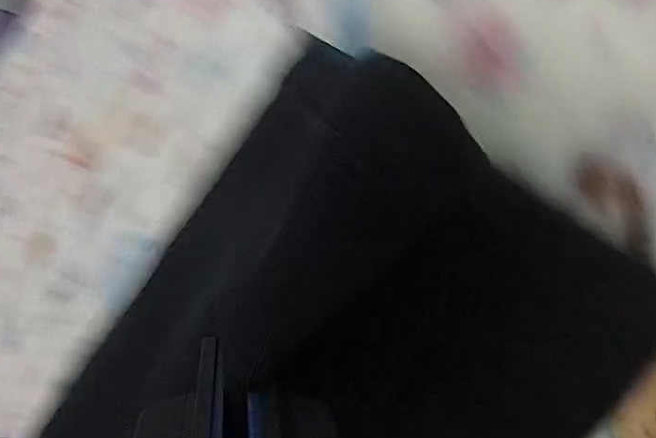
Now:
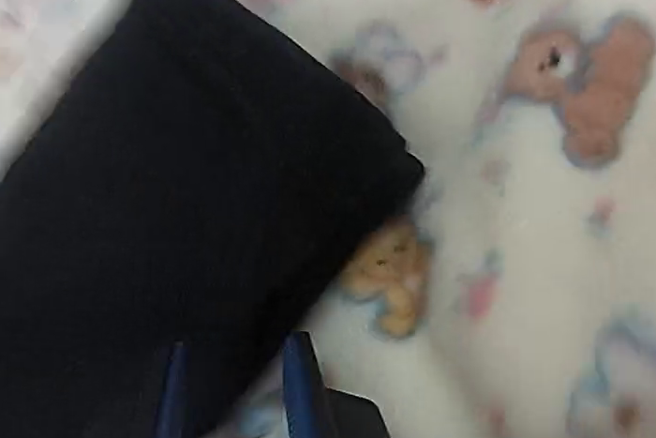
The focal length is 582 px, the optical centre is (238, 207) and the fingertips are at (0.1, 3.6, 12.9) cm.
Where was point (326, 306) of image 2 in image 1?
out of view
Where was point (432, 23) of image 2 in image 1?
out of view
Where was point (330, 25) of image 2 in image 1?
[571, 117]
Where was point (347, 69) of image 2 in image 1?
[596, 176]
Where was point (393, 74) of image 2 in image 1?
[653, 185]
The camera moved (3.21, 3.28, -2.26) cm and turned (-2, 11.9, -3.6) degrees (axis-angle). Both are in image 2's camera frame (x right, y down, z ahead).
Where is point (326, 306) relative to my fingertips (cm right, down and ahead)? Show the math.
Same point in image 1: out of view, so can't triangulate
Estimated depth: about 13.5 cm
Right of the camera = (x - centre x) * depth / focal length = (326 - 238) * 13.5 / 582 = 2.0 cm
Down from the camera = (y - centre y) * depth / focal length = (306 - 207) * 13.5 / 582 = 2.3 cm
From the fingertips = (right, down, depth) - fingertips = (2.0, 2.3, 13.5) - (0.1, 3.6, 12.9) = (1.9, -1.3, 0.6) cm
Between the fingers? maybe
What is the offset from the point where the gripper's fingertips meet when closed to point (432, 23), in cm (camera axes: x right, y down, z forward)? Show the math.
Same point in image 1: out of view, so can't triangulate
Estimated depth: about 14.6 cm
Right of the camera: about 5.3 cm
Down from the camera: about -5.0 cm
From the fingertips = (right, down, depth) - fingertips = (5.3, -5.0, 14.6) - (0.1, 3.6, 12.9) = (5.2, -8.6, 1.7) cm
Between the fingers? no
